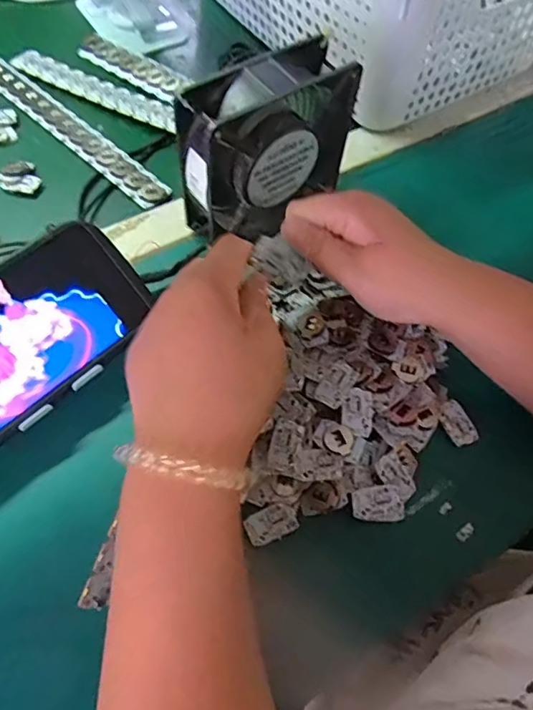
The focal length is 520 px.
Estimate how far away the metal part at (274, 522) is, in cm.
30.8
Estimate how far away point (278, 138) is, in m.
0.350
